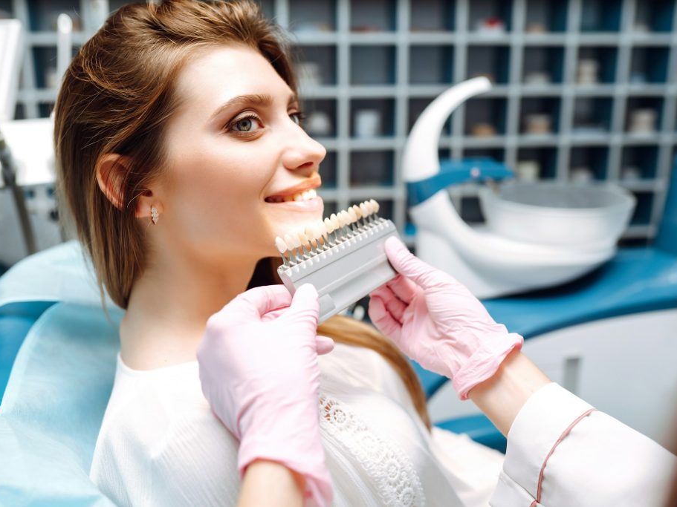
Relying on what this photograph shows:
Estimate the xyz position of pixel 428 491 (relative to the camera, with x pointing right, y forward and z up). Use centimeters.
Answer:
(12, 80, -32)

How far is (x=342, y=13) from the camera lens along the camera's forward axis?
3.38 metres

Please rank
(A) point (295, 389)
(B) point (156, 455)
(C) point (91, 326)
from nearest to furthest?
1. (A) point (295, 389)
2. (B) point (156, 455)
3. (C) point (91, 326)

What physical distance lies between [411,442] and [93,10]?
1341 mm

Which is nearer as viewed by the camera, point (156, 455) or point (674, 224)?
point (156, 455)

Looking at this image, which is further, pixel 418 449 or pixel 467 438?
pixel 467 438

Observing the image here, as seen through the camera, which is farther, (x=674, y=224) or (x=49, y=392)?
(x=674, y=224)

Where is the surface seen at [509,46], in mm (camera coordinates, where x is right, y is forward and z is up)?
(1004, 3534, 1217)

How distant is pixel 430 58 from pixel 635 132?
1.34m

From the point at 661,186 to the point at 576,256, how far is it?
2.69m

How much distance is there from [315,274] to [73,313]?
0.55 m

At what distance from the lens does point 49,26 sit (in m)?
3.40

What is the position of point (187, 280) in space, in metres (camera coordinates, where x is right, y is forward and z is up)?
(-0.21, 0.83, -0.04)

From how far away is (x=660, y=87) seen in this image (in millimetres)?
3584

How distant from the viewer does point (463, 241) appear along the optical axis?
1490 mm

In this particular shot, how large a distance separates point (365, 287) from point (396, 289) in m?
0.11

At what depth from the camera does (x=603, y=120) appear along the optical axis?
3.75 meters

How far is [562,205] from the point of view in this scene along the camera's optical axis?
1.78 meters

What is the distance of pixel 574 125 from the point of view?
152 inches

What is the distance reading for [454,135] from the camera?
3583mm

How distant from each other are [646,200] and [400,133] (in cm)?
169

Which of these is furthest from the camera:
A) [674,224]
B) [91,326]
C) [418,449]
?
[674,224]

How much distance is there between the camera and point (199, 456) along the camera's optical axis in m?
0.65
